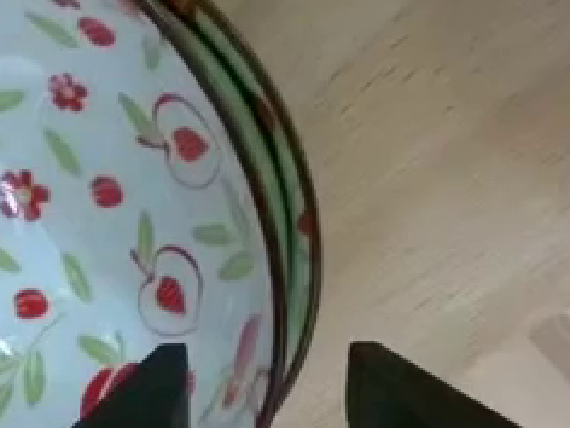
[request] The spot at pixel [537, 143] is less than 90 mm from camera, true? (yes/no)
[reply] No
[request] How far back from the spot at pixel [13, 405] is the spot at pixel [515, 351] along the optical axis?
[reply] 183 mm
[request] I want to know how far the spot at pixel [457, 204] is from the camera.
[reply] 176 mm
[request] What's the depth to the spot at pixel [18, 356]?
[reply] 158 mm
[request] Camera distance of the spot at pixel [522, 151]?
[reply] 169 mm
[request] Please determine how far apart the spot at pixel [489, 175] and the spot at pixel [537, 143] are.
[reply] 11 mm
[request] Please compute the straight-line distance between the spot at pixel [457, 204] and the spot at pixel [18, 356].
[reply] 99 mm
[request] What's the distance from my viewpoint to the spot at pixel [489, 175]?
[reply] 172 mm
